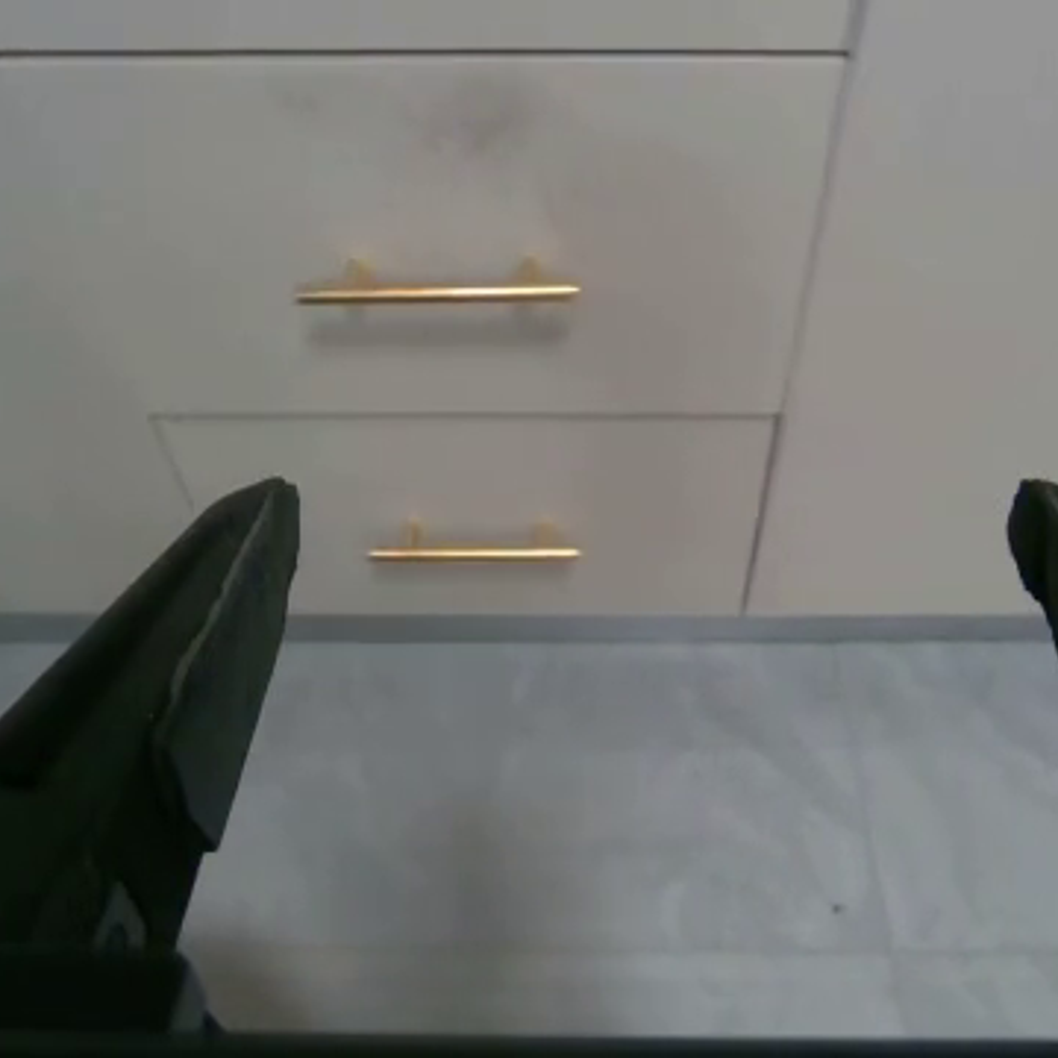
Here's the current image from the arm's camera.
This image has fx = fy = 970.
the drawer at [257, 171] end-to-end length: 41.4 cm
